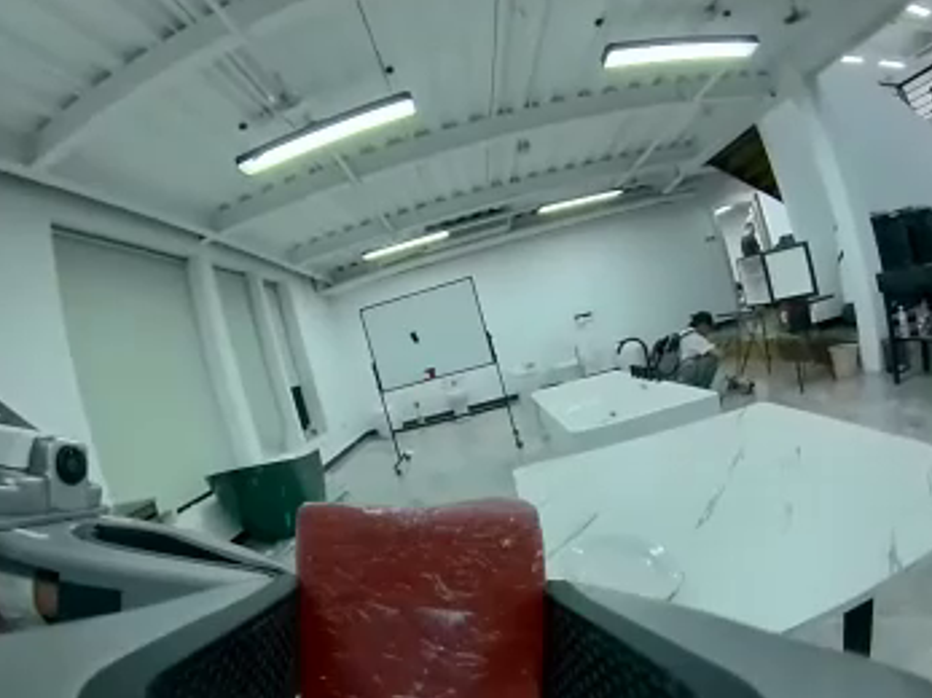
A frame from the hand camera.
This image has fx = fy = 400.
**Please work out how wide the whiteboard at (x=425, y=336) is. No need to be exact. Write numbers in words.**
one hundred seventeen centimetres

